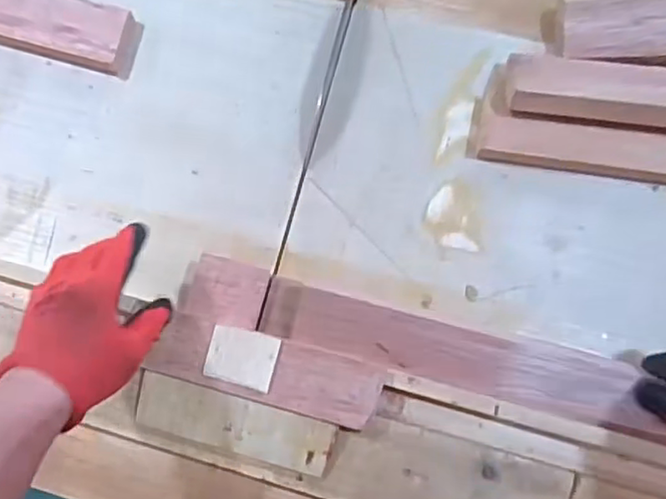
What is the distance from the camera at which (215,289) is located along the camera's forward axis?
56.1cm

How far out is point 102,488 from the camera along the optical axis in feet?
1.83

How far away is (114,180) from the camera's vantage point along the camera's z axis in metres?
0.62

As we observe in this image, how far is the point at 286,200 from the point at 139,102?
178mm

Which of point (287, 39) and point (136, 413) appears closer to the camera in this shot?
point (136, 413)

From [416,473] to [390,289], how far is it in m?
0.17

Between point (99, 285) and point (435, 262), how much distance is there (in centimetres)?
31.4

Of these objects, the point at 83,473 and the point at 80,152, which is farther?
the point at 80,152

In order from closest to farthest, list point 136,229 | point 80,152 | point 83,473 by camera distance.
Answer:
point 136,229 → point 83,473 → point 80,152

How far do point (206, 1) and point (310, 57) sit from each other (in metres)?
0.12

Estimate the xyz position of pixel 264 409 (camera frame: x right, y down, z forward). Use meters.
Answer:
(-0.061, 0.140, 0.527)

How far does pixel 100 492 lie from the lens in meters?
0.55

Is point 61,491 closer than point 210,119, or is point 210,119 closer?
point 61,491

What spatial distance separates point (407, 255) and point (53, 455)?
39.2cm

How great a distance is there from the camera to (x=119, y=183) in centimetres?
61.6

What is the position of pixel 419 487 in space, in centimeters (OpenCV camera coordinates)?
(7.3, 20.7, 53.0)

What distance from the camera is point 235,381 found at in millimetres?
515

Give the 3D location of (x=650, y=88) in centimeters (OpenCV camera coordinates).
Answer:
(25.6, -12.6, 59.3)

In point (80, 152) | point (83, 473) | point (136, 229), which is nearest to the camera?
point (136, 229)

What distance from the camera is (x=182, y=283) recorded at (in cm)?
59.3

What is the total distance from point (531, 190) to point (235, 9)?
13.17 inches

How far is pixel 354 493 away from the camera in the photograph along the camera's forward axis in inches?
20.85

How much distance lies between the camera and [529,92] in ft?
1.93
